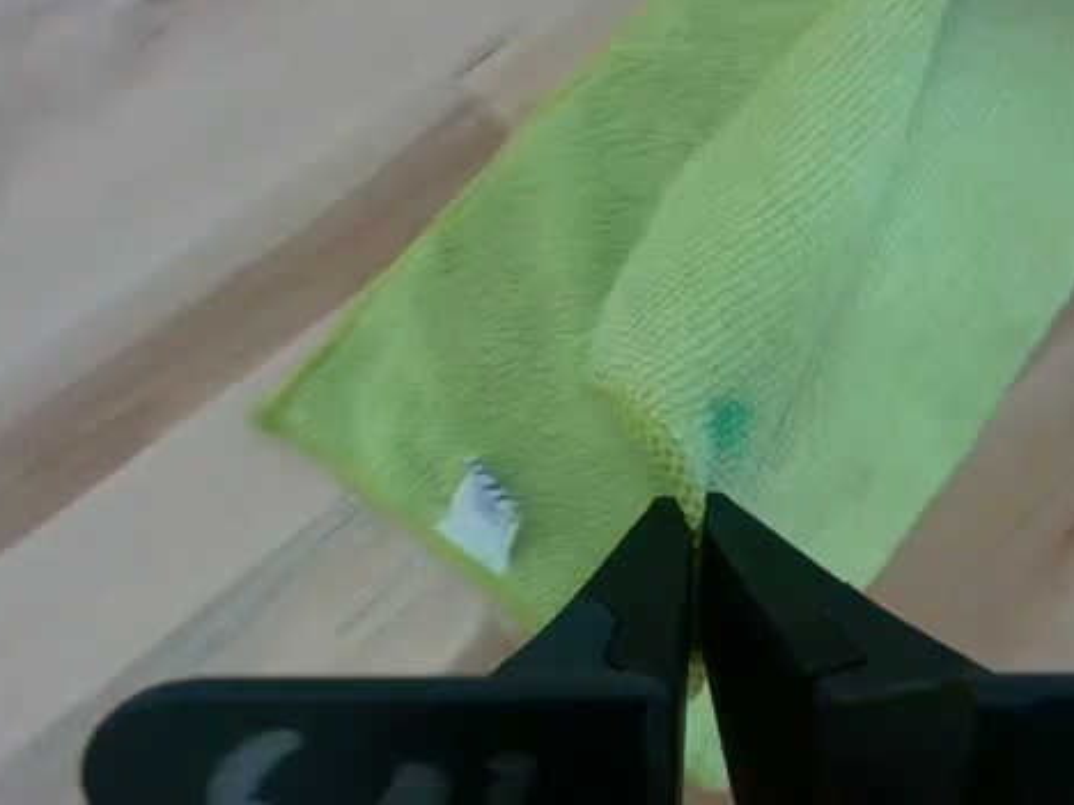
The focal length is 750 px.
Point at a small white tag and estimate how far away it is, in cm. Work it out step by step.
Location: (478, 519)
Edges: (463, 553), (506, 490)
Size in pixels = sqrt((506 - 463)^2 + (553 - 490)^2) = 76 px
Physical size ≈ 1.8 cm
Distance from the camera = focal length * physical size / size in pixels = 750 * 1.8 / 76 = 17.8 cm
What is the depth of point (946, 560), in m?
0.175
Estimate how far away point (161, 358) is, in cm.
19.7
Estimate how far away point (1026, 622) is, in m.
0.171
